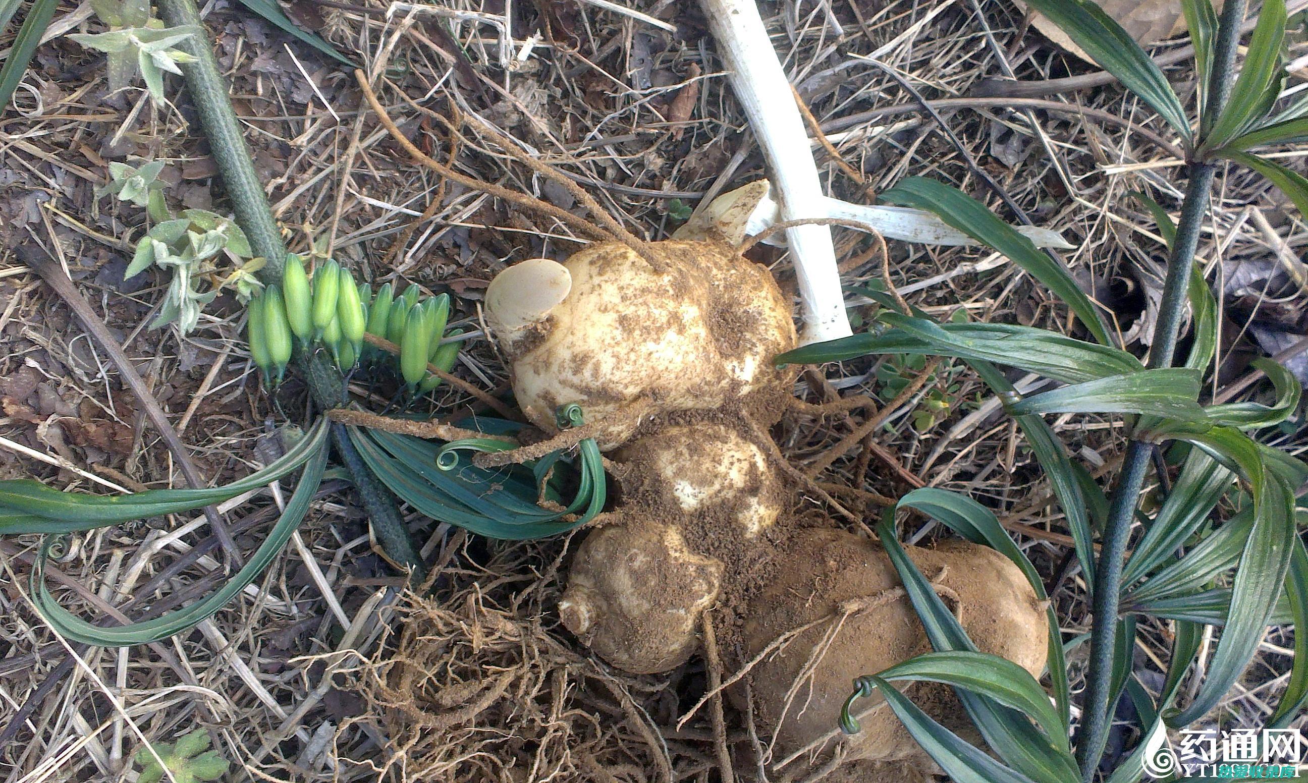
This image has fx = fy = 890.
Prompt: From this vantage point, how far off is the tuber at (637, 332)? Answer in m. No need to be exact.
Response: 0.24 metres

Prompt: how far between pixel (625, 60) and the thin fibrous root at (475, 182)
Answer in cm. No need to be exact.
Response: 7 centimetres

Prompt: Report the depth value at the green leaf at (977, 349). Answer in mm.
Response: 223 millimetres

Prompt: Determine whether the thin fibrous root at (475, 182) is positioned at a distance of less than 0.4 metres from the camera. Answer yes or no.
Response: Yes

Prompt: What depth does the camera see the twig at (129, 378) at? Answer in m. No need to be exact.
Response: 0.25 metres

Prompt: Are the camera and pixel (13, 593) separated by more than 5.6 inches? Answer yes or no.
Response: Yes

